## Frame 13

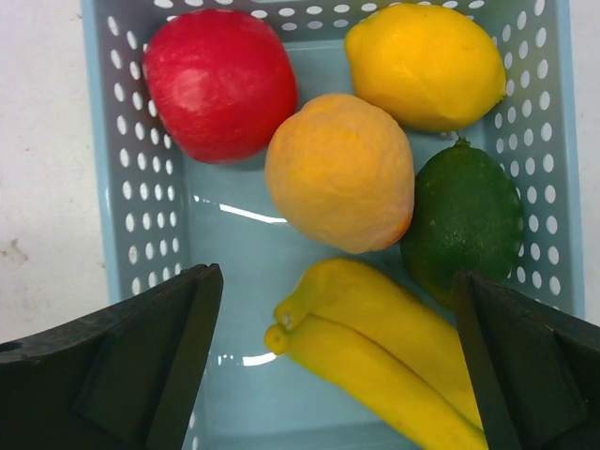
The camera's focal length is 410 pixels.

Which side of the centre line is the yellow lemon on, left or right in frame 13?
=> Right.
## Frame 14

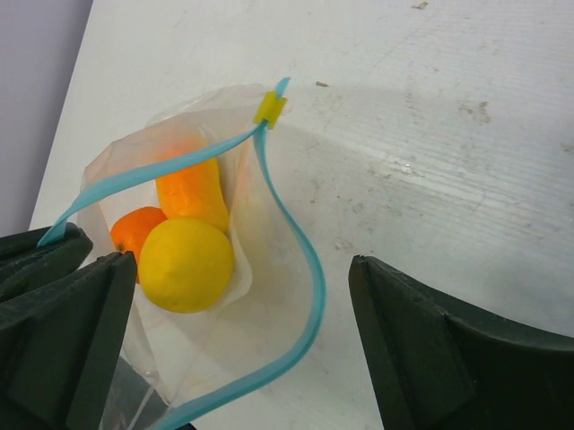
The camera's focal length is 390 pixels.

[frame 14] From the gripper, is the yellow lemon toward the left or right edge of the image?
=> Left.
